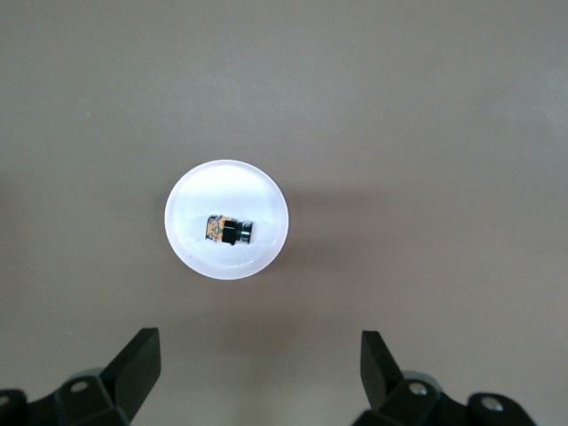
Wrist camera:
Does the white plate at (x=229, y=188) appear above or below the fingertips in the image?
above
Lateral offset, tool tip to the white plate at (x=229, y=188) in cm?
left: 7.1
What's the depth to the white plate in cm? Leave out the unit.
52.0
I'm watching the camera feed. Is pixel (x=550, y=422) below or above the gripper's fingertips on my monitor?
below
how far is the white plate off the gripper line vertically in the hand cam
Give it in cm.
up: 5.7
